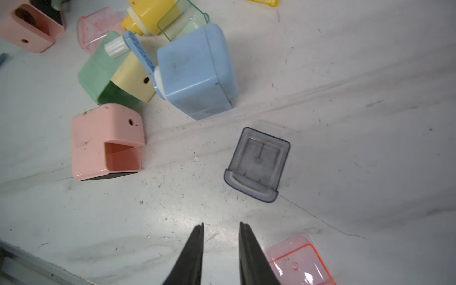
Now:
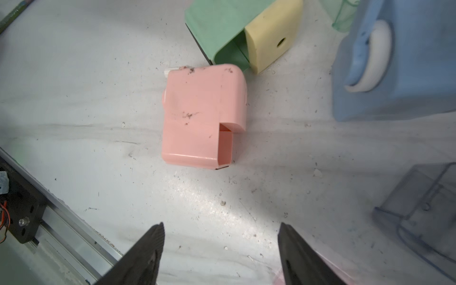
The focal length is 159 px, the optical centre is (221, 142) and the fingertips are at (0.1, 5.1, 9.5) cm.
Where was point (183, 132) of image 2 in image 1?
[83, 155]
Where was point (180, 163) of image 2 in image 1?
[85, 177]
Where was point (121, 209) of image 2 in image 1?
[68, 236]
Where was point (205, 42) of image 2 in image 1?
[91, 93]
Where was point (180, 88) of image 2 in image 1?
[79, 126]
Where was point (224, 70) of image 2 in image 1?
[103, 108]
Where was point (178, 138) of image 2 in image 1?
[81, 161]
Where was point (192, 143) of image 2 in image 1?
[89, 161]
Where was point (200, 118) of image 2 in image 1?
[92, 142]
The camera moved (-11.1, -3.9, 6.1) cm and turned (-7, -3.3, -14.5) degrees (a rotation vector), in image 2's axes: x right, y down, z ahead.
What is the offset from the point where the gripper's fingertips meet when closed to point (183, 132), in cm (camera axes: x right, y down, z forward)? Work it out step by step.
Match in image 1: (83, 155)
Lens distortion: small
Corrected for the turn = (83, 155) rotated by (7, 3.3, 14.5) degrees = (100, 103)
Disparity in x = 100 − 183 = -83 px
Pixels from centre = 100 − 221 = -121 px
Depth = (focal length × move right − pixels from centre × move ahead) / disparity = (159 × (-11.1) − (-121) × 6.1) / (-83) = (-1764.9 − (-738.1)) / (-83) = -1026.8 / (-83) = 12.4 cm
Right of the camera = (x − centre x) × depth / focal length = (183 − 221) × 12.4 / 159 = -3.0 cm
Down from the camera = (y − centre y) × depth / focal length = (132 − 142) × 12.4 / 159 = -0.8 cm
Offset = (right, down, depth) − fingertips = (-3.0, -0.8, 12.4) − (0.1, 5.1, 9.5) = (-3.1, -5.9, 2.9) cm
Between the fingers? no
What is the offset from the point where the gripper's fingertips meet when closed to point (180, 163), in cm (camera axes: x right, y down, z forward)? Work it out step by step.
Match in image 1: (85, 177)
Lens distortion: small
Corrected for the turn = (85, 177) rotated by (7, 3.3, 14.5) degrees = (99, 124)
Disparity in x = 99 − 180 = -81 px
Pixels from centre = 99 − 221 = -122 px
Depth = (focal length × move right − pixels from centre × move ahead) / disparity = (159 × (-11.1) − (-122) × 6.1) / (-81) = (-1764.9 − (-744.2)) / (-81) = -1020.7 / (-81) = 12.6 cm
Right of the camera ≈ -3.2 cm
Down from the camera ≈ 1.5 cm
Offset = (right, down, depth) − fingertips = (-3.2, 1.5, 12.6) − (0.1, 5.1, 9.5) = (-3.3, -3.6, 3.1) cm
Between the fingers? no
